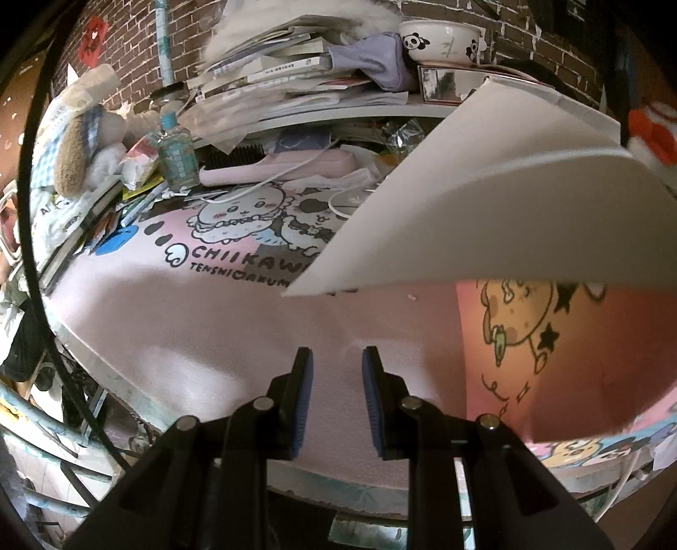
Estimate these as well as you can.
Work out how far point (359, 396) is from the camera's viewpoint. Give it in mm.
126 mm.

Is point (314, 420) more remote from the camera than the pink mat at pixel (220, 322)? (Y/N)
N.

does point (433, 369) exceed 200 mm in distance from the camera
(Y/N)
N.

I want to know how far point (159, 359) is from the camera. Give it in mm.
139 mm.

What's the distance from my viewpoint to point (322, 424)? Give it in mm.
117 mm.

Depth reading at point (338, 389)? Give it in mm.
129 mm.

